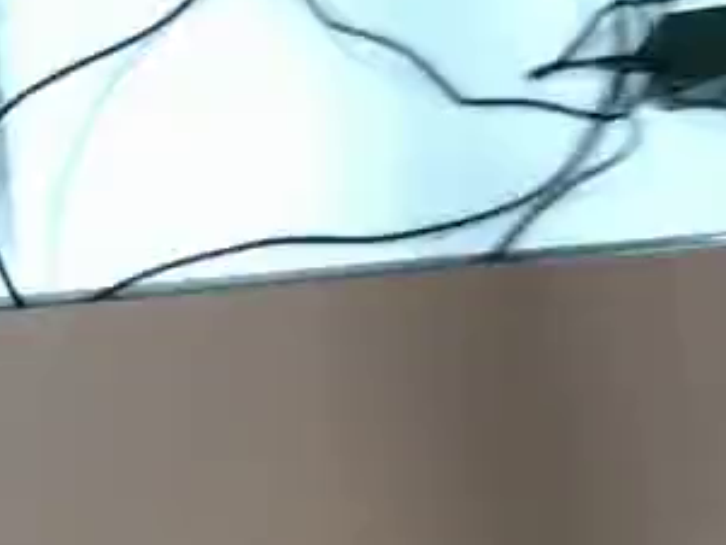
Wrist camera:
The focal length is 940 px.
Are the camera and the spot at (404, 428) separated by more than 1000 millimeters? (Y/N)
N

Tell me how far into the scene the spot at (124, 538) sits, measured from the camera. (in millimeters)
It's about 491 millimeters away.

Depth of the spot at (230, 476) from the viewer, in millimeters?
508 millimeters.

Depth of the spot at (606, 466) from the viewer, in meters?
Estimated at 0.518 meters.

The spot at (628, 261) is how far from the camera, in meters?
Around 0.566 meters.

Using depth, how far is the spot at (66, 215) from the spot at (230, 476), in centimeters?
Just about 19.0 centimeters.

